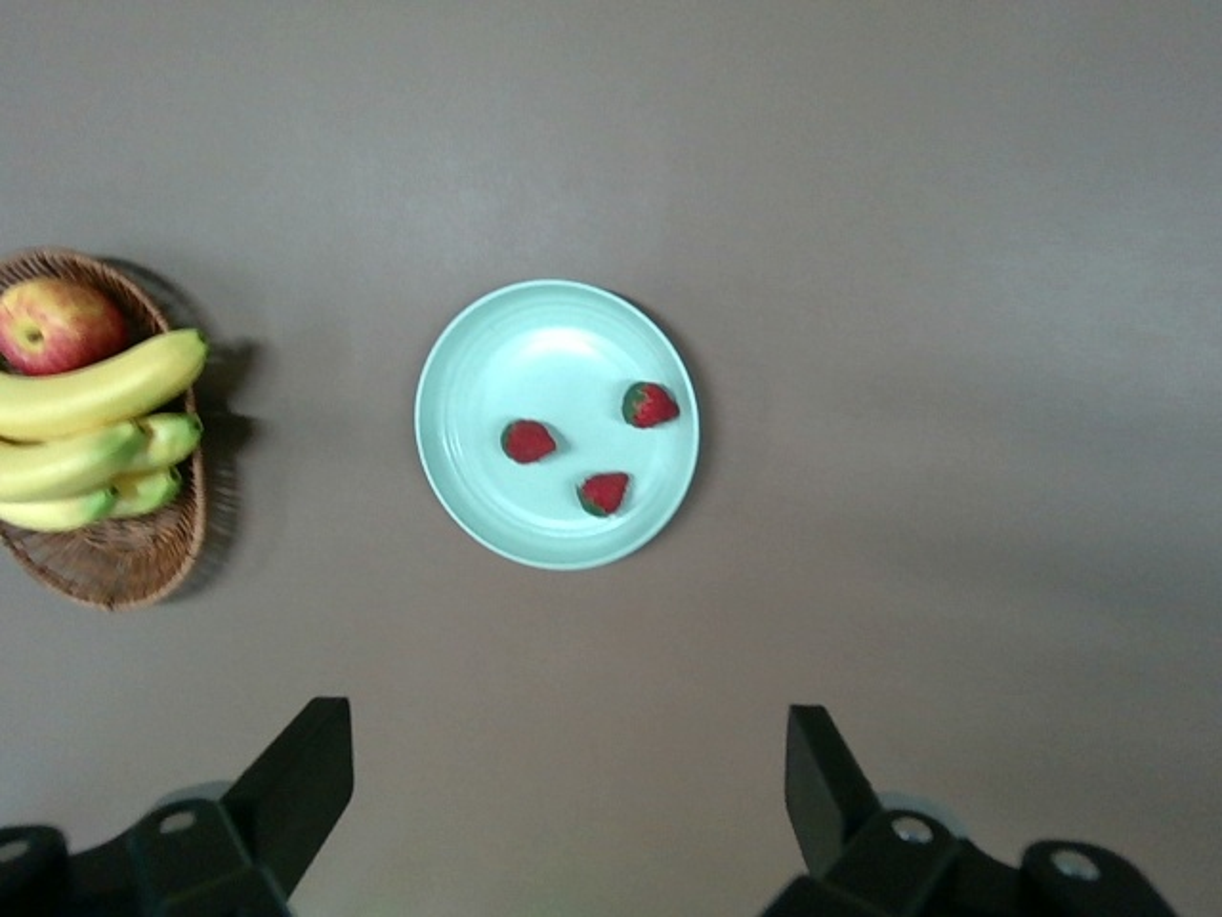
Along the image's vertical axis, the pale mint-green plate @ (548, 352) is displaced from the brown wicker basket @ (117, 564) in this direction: up.
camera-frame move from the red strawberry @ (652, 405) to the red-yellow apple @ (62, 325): 40.2 cm left, 5.7 cm up and 1.6 cm forward
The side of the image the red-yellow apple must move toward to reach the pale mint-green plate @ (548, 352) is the right.
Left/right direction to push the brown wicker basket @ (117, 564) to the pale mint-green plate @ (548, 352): right.
